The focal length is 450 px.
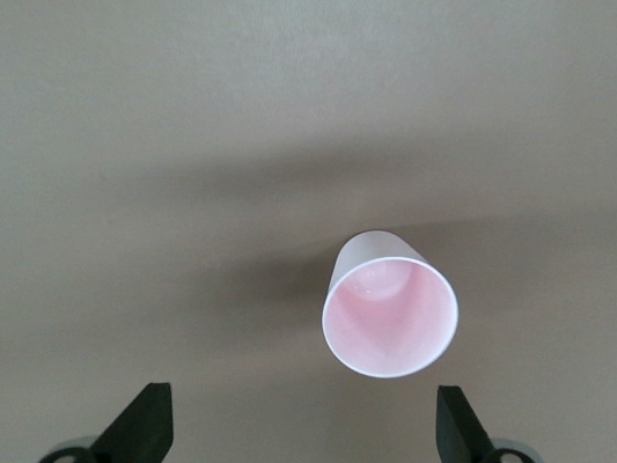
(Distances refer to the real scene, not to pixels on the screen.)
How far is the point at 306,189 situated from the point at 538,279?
0.615ft

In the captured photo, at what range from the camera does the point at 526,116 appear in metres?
0.292

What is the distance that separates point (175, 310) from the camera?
339 millimetres

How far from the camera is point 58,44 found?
285 millimetres

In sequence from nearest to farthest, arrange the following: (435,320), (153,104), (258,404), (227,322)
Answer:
(435,320)
(153,104)
(227,322)
(258,404)

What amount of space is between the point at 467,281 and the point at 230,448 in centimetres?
23.6

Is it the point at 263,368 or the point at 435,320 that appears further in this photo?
the point at 263,368

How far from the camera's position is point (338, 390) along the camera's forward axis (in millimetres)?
359

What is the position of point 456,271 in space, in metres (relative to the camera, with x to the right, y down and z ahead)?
(0.110, 0.030, 0.327)

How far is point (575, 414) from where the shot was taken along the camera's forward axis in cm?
36.4

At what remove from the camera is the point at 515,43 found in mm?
279

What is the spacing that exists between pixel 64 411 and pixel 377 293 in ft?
0.874

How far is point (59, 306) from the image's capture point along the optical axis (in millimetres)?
339

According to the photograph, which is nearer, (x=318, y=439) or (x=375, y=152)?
(x=375, y=152)

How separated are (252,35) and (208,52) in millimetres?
30

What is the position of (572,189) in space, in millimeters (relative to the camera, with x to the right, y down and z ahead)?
(188, -30, 306)

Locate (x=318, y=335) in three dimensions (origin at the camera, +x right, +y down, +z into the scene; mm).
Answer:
(8, 79, 344)

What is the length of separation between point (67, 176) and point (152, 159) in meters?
0.059

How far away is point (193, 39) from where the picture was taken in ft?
0.926

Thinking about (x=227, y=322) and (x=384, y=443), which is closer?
(x=227, y=322)

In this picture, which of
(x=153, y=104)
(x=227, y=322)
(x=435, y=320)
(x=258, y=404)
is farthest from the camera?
(x=258, y=404)

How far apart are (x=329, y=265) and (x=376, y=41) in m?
0.155

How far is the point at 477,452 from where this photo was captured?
0.367 feet
